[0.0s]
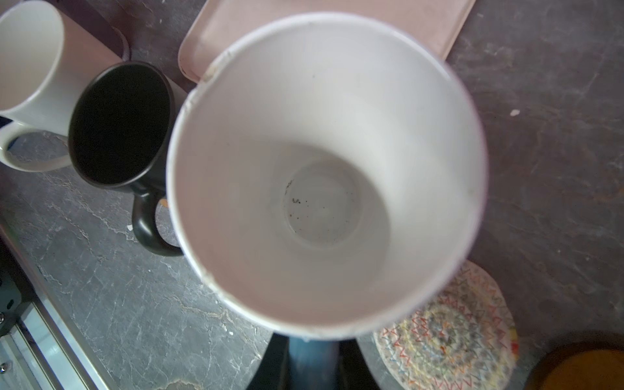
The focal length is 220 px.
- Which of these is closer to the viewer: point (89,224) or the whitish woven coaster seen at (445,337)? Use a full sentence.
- Between point (89,224) and the whitish woven coaster seen at (445,337), the one closer to the camera is the whitish woven coaster seen at (445,337).
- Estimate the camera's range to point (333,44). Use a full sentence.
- Along the camera's viewing axis, point (333,44) is 2.6 inches out.
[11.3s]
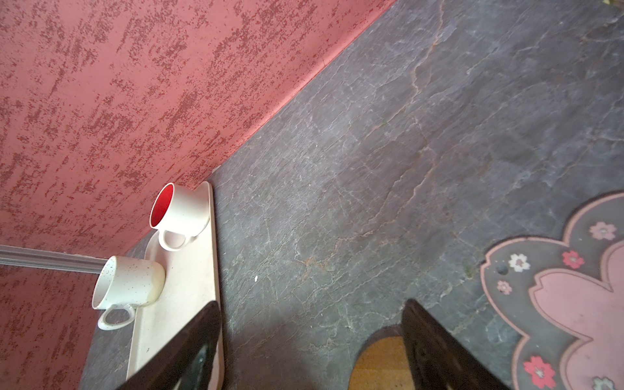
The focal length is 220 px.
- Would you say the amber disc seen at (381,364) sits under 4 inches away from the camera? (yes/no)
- No.
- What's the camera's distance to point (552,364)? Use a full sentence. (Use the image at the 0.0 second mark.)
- The distance from the camera to point (552,364) is 6.2 inches.
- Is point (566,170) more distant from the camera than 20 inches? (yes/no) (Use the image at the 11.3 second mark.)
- No.
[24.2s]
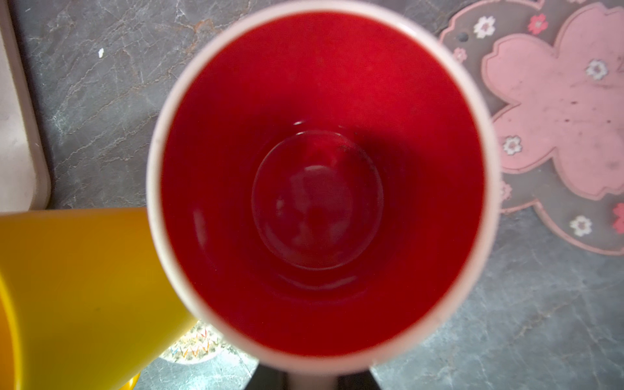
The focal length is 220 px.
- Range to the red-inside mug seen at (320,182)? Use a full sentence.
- The depth of the red-inside mug seen at (320,182) is 5.0 inches.
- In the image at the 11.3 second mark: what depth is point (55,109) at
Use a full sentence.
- Measured from the camera, point (55,109) is 14.7 inches away.
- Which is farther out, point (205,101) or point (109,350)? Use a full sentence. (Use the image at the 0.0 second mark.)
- Of point (205,101) and point (109,350), the more distant from the viewpoint is point (109,350).
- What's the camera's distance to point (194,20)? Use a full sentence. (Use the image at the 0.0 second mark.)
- Looking through the camera, point (194,20) is about 11.0 inches away.
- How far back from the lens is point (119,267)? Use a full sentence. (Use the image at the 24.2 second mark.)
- The distance from the camera to point (119,267) is 3.4 inches.
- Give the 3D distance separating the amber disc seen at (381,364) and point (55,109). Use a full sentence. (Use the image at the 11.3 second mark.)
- A string stretched from the amber disc seen at (381,364) to point (55,109) would measure 23.2 inches.
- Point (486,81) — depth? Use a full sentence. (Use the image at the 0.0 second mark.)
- The estimated depth of point (486,81) from the camera is 8.0 inches.
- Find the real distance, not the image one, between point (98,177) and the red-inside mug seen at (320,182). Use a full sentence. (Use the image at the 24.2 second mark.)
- A string stretched from point (98,177) to the red-inside mug seen at (320,182) would measure 7.6 inches.
